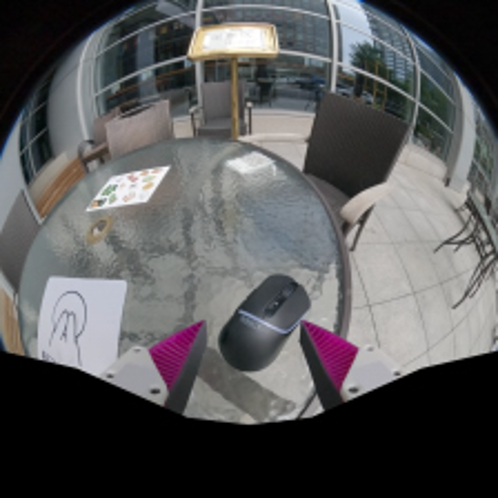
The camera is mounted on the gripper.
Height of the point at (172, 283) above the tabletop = 0 cm
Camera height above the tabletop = 21 cm
